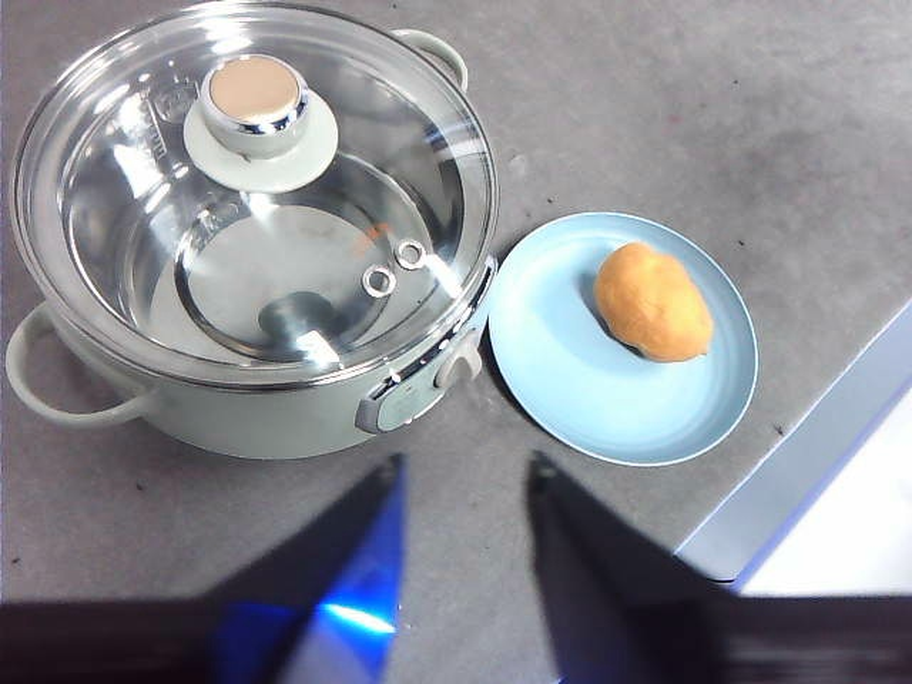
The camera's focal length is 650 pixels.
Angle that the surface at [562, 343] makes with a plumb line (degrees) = 90 deg
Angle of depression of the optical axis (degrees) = 65 deg
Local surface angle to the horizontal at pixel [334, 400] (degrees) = 85 deg
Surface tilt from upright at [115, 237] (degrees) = 4 deg
